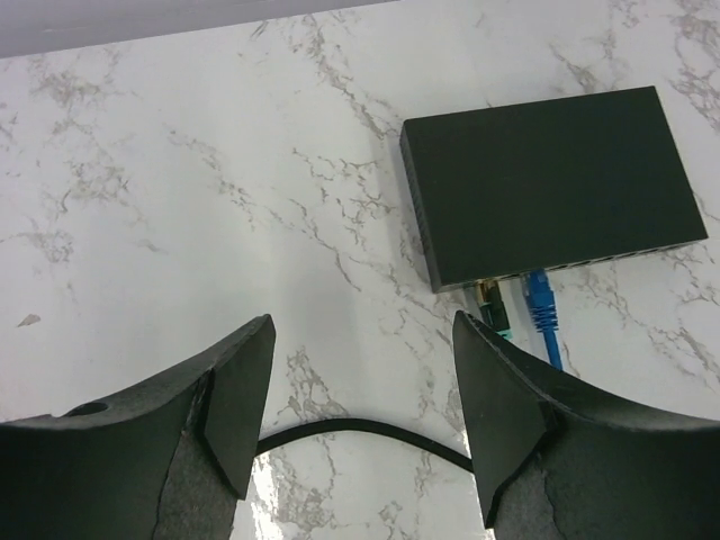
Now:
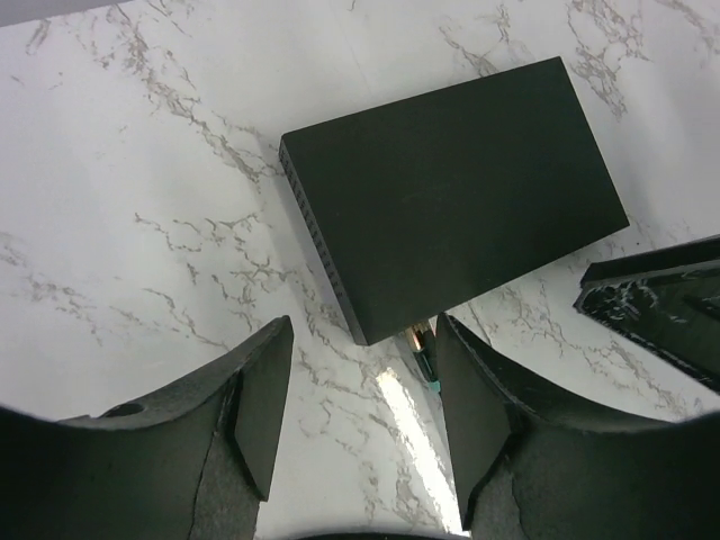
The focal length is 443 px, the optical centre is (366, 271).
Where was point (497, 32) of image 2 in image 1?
[602, 50]
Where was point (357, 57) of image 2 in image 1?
[475, 61]
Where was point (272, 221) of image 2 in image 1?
[388, 168]
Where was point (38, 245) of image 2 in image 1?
[229, 158]
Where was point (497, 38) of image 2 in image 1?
[601, 56]
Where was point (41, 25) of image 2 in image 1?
[262, 24]
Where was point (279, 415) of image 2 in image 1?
on the gripper
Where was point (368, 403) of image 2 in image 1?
[437, 321]
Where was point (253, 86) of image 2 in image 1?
[392, 73]
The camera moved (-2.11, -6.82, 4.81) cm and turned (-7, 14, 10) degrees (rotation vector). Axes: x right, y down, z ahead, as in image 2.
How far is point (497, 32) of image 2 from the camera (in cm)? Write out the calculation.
Same point in image 1: (602, 50)
Lens distortion: small
With the camera's turn undone = (602, 50) rotated by (7, -14, -10) degrees = (445, -28)
Disparity in y = -28 - 32 = -60 px
Pixels from centre = -28 - 271 = -299 px
Depth = (focal length × move down - pixels from centre × move ahead) / disparity = (443 × (-6.82) - (-299) × 4.81) / (-60) = (-3021.26 - (-1438.19)) / (-60) = -1583.07 / (-60) = 26.4 cm
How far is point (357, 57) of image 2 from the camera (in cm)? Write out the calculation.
Same point in image 1: (475, 61)
Lens distortion: small
With the camera's turn undone = (475, 61) rotated by (7, -14, -10) degrees = (324, -12)
Disparity in y = -12 - 57 = -69 px
Pixels from centre = -12 - 271 = -283 px
Depth = (focal length × move down - pixels from centre × move ahead) / disparity = (443 × (-6.82) - (-283) × 4.81) / (-69) = (-3021.26 - (-1361.23)) / (-69) = -1660.03 / (-69) = 24.1 cm
